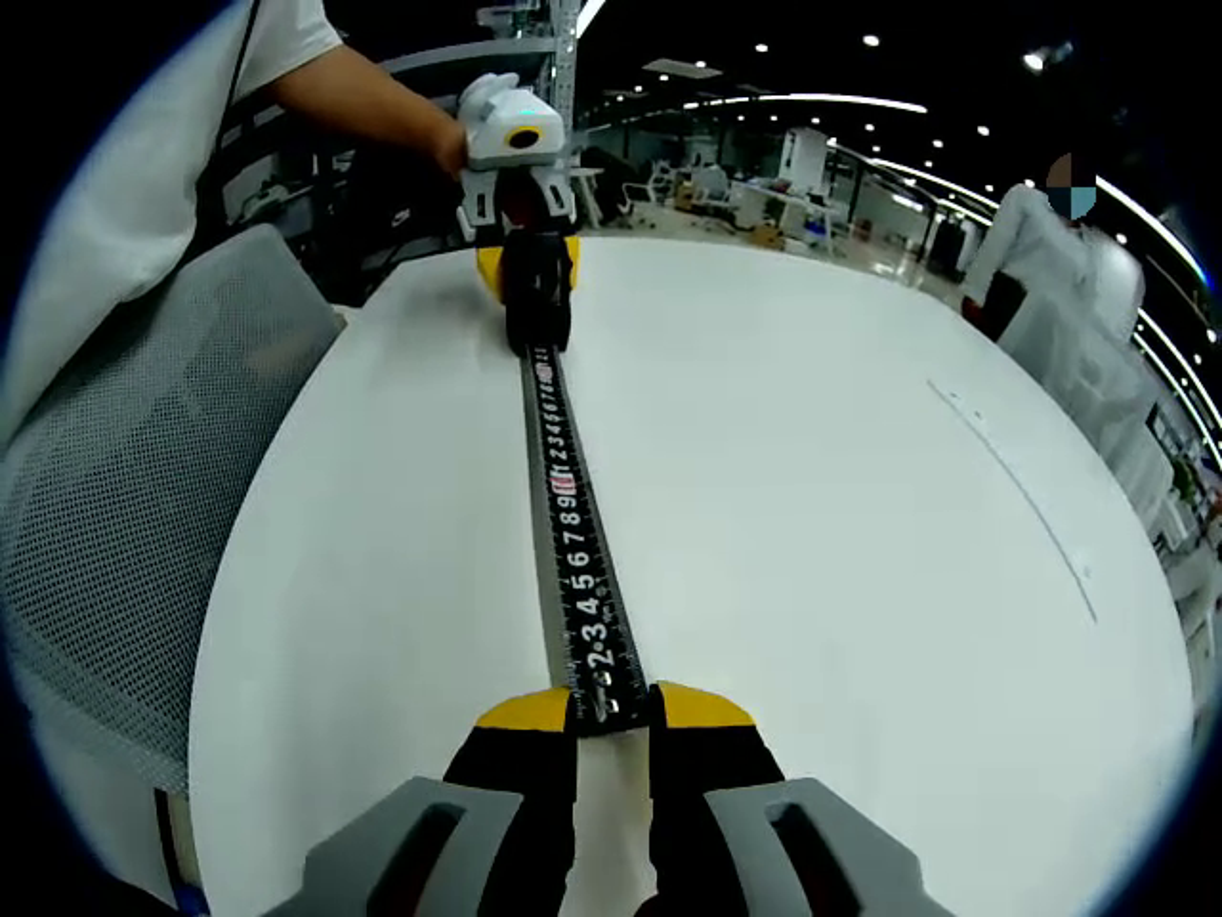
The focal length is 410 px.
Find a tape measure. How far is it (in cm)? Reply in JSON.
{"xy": [608, 686], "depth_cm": 11.1}
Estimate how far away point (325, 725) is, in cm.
10.3
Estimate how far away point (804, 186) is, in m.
3.731
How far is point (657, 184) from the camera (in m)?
4.045
